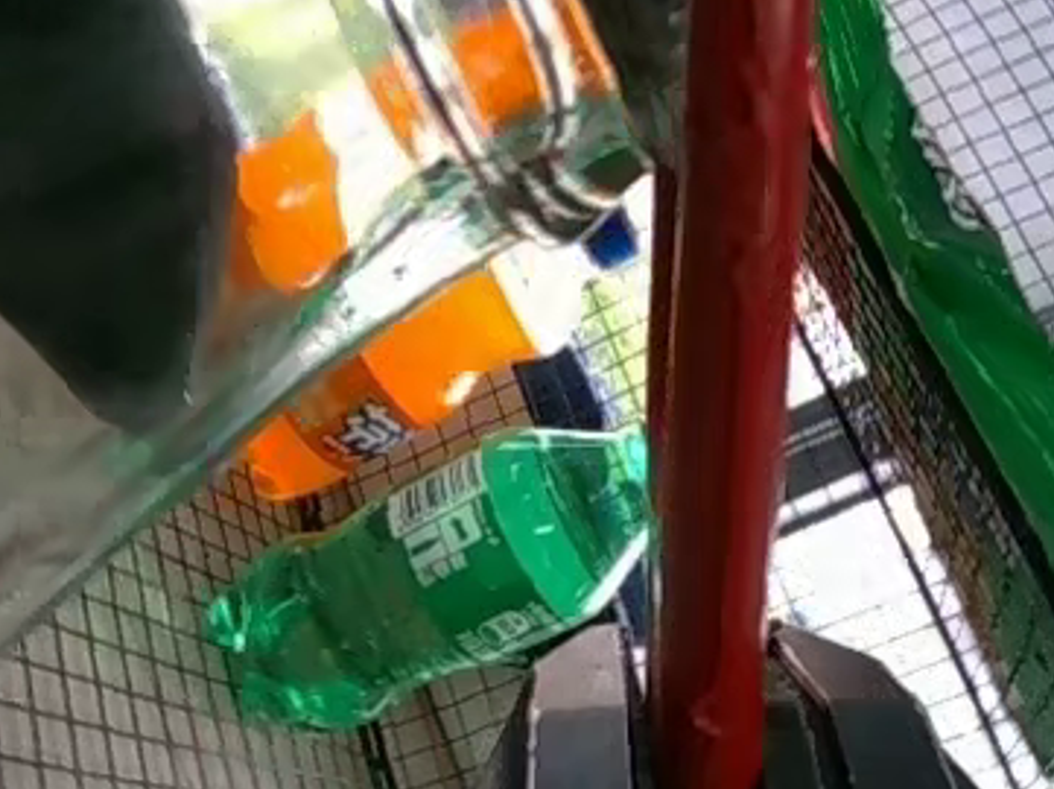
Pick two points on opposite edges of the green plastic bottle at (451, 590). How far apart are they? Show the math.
Real size ~ 5.5 cm
Edges: (401, 488), (487, 661)
Size in the image = sqrt((487 - 401)**2 + (661 - 488)**2) = 193 px
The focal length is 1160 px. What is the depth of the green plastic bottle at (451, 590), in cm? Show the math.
Distance = focal length * real size / size in the image = 1160 * 5.5 / 193 = 33.1 cm
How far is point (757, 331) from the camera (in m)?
0.06
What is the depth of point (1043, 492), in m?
0.18
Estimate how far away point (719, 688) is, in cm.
6.9
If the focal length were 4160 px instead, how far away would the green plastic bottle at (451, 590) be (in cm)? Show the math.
Distance = focal length * real size / size in the image = 4160 * 5.5 / 193 = 118.5 cm
